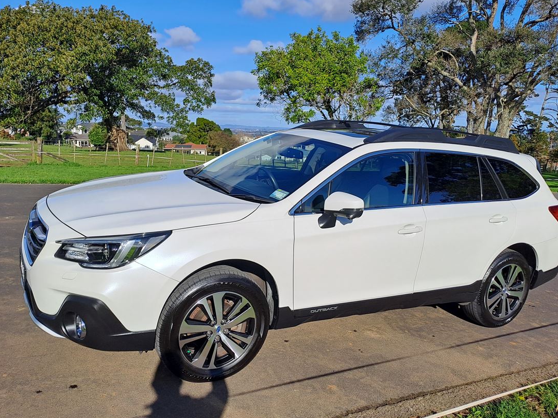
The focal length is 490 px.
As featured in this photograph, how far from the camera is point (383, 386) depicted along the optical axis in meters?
3.54

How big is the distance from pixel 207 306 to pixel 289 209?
36.0 inches

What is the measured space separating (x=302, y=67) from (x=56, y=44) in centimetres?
2019

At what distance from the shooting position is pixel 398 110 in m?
38.7

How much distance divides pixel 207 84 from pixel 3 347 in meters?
54.9

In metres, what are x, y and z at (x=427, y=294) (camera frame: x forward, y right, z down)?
(4.34, 1.30, 0.75)

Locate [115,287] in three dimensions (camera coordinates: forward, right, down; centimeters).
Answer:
(302, -102, 49)

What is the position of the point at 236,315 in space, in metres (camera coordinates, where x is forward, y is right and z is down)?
(3.45, -0.30, 0.75)

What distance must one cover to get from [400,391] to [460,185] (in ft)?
6.50

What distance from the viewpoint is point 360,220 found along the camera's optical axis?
151 inches

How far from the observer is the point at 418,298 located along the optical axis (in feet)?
14.1

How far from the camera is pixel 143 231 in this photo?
311 cm

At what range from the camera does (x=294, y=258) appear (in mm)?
3585

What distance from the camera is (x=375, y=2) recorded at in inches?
1299

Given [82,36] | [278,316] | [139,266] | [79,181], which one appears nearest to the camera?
[139,266]

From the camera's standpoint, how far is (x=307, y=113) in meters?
38.8

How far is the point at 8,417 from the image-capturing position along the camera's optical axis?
9.26 feet

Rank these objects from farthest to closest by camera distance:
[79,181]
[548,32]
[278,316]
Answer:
[548,32]
[79,181]
[278,316]

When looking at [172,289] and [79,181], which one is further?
[79,181]

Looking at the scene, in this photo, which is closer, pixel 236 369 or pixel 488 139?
pixel 236 369

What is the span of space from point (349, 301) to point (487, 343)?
1.52m

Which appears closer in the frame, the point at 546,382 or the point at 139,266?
the point at 139,266

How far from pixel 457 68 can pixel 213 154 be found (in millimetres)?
23741
